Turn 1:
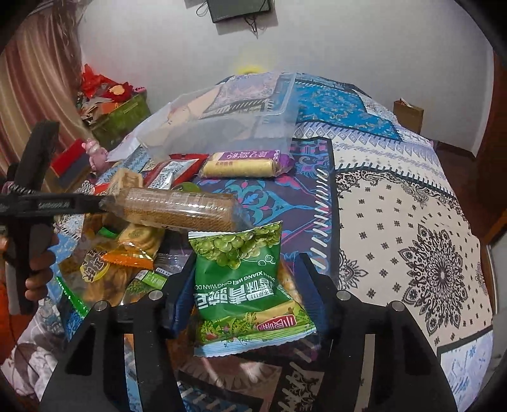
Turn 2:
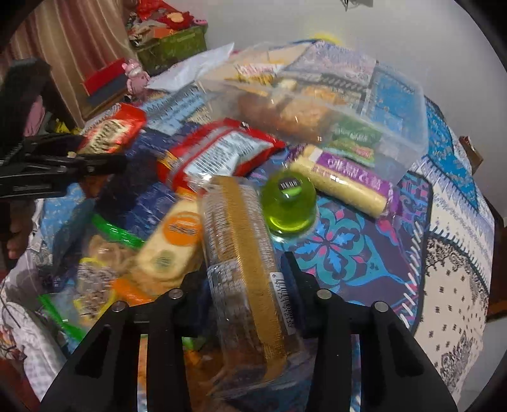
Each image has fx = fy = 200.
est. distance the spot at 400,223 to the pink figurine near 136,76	44 inches
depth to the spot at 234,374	3 inches
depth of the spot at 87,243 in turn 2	6 inches
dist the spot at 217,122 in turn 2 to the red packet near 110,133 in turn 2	5 inches
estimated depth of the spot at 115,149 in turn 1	36 inches
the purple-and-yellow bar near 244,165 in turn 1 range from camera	9 inches
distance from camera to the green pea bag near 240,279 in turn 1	4 inches
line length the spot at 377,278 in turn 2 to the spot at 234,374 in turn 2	5 inches
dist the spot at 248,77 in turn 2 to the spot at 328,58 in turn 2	11 inches
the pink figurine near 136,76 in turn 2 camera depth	27 inches
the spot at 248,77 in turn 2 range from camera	8 inches
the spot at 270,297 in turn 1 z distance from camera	4 inches
